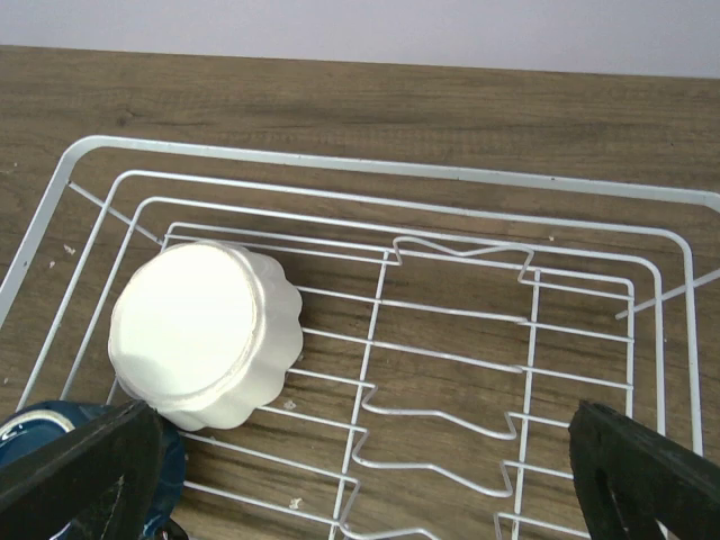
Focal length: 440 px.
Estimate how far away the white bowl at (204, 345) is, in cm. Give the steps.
True size ≈ 12.1 cm
Edge pixels: (163, 414), (248, 249)
Size in the image = √((248 - 163)² + (414 - 249)²) = 186 px
Distance = focal length × true size / size in the image = 440 × 12.1 / 186 = 28.6 cm
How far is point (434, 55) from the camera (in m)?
0.409
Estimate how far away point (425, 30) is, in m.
0.387
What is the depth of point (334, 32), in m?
0.408
